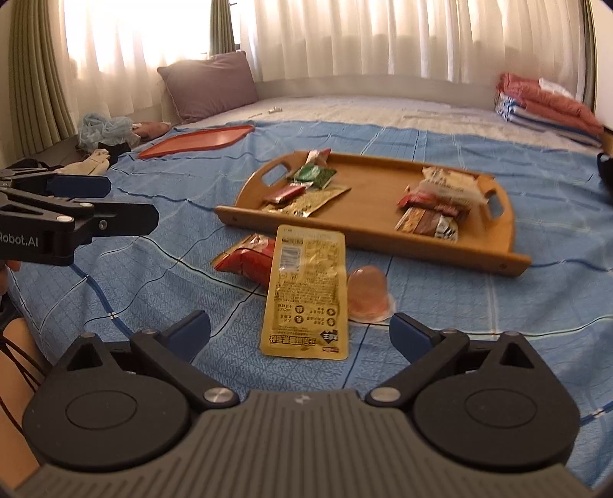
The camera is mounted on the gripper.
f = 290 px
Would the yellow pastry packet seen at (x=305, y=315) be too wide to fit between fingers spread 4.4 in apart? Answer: no
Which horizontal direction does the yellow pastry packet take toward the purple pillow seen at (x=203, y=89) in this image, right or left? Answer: left
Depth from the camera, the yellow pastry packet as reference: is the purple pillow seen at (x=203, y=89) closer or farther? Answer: farther
